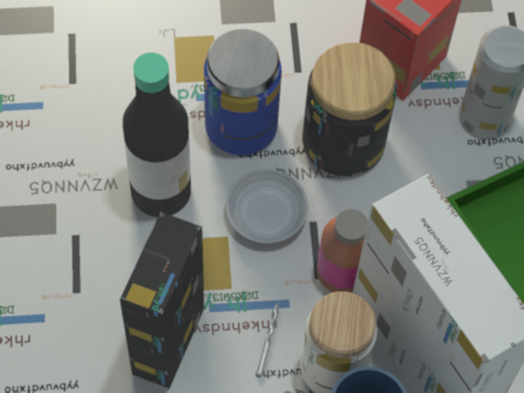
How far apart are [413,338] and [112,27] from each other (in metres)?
0.483

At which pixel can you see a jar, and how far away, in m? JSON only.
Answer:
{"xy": [241, 92], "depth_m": 1.330}

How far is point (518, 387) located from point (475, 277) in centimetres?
22.1

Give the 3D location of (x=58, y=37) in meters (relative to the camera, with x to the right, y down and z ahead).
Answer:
(-0.212, -0.166, 1.498)

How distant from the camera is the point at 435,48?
56.77 inches

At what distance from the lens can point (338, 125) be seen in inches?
52.74

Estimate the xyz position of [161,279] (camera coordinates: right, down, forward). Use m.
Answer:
(-0.082, 0.068, 1.179)

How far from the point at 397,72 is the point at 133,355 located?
15.64 inches

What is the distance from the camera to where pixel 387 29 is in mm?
1393

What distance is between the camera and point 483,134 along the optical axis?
1.447 meters

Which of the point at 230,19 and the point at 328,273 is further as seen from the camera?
the point at 230,19

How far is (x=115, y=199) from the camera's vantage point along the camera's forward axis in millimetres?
1416

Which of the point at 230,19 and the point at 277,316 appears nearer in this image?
the point at 277,316

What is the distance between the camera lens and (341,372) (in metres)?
1.262

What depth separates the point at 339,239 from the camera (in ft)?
4.261

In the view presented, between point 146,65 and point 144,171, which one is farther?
point 144,171

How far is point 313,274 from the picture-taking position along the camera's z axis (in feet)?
4.545

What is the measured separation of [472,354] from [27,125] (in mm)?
544
